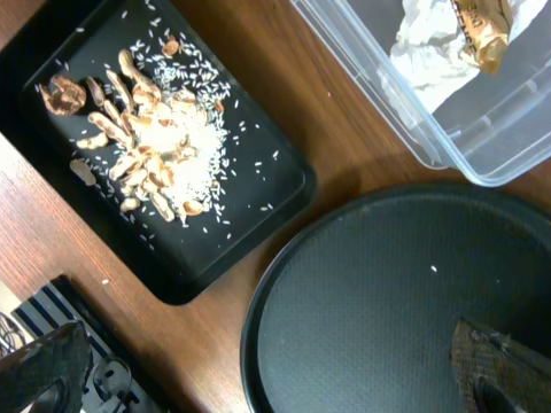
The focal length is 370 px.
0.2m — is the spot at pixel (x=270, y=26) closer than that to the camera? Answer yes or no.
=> no
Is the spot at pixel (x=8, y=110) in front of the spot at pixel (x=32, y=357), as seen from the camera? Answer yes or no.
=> no
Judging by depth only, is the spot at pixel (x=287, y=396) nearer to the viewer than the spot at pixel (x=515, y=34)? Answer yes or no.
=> no
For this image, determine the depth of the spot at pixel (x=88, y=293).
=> approximately 0.390m
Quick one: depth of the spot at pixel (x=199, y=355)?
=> approximately 0.398m
